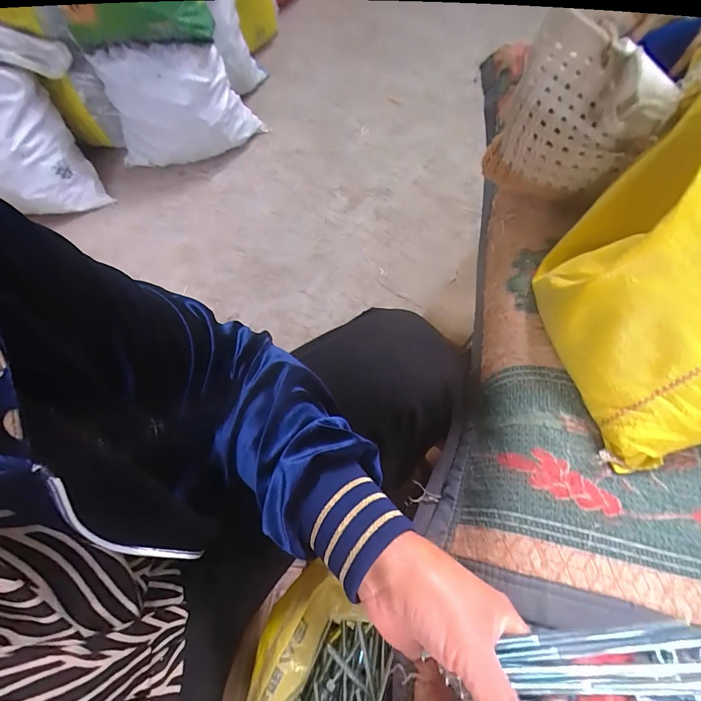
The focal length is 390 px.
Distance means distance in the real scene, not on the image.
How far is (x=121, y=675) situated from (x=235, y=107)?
3.925ft

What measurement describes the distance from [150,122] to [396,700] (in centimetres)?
123.3

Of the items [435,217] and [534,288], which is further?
[435,217]

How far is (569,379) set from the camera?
1.095ft

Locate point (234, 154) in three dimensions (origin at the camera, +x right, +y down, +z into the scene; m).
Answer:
(-0.335, -0.568, 1.125)

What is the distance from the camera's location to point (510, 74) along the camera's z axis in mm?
583

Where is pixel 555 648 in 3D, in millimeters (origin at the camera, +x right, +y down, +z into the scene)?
(116, 168, 219)

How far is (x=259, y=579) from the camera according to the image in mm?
420

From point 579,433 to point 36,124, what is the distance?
131.5 centimetres

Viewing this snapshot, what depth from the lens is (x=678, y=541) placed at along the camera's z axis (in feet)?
0.946

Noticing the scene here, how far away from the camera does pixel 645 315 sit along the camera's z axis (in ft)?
0.913

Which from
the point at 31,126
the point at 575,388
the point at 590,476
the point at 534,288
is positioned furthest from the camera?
the point at 31,126

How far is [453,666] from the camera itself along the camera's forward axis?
0.208 metres

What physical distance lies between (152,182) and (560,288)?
1164 millimetres

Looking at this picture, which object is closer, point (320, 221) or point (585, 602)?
point (585, 602)

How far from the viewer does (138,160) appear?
1111 mm

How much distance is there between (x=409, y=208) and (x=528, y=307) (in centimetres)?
79.1

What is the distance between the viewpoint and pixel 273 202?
1.170 m

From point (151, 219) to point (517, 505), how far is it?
1133 millimetres

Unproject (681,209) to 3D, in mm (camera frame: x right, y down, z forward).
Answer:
(219, -93, 257)

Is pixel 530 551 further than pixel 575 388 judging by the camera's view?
No

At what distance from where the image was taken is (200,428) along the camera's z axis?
0.291 meters

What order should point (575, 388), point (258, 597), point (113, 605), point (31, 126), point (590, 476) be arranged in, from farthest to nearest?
point (31, 126) → point (258, 597) → point (575, 388) → point (590, 476) → point (113, 605)
